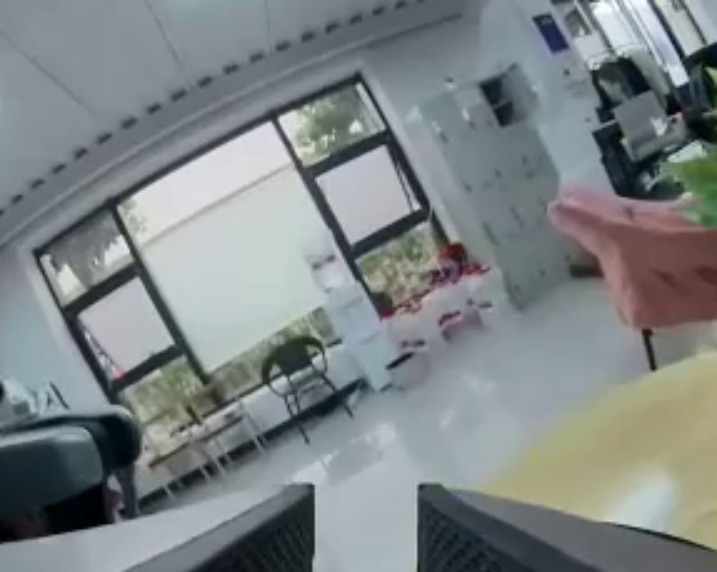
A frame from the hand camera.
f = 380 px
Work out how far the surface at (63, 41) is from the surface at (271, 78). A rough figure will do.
1.67 meters
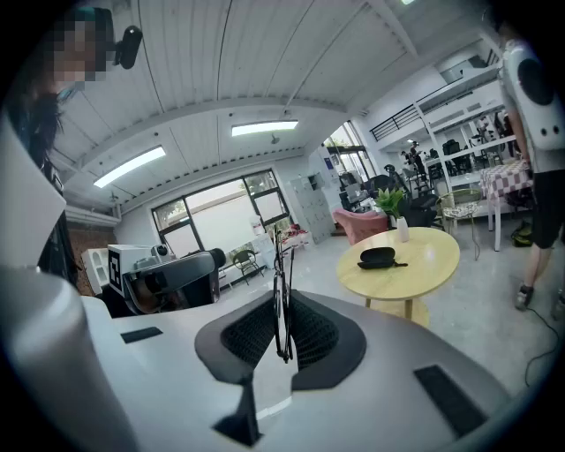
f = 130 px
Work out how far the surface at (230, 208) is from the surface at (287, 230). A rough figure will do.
1.72 meters
